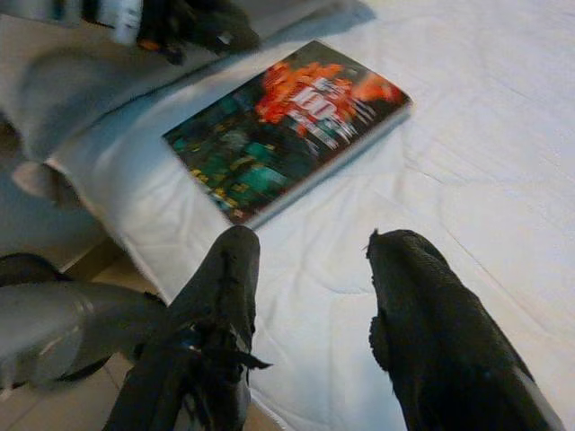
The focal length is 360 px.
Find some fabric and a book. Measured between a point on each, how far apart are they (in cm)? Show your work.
Fabric: pixel (473, 174), depth: about 30.0 cm
Book: pixel (274, 136), depth: about 33.8 cm
Gap across the image: about 17.2 cm
Depth gap = 33.8 - 30.0 = 3.8 cm
Total distance = sqrt(gap across the image^2 + depth gap^2) = sqrt(17.2^2 + 3.8^2) = 17.6 cm
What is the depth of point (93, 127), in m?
0.408
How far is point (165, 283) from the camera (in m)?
0.340
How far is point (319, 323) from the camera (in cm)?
26.9
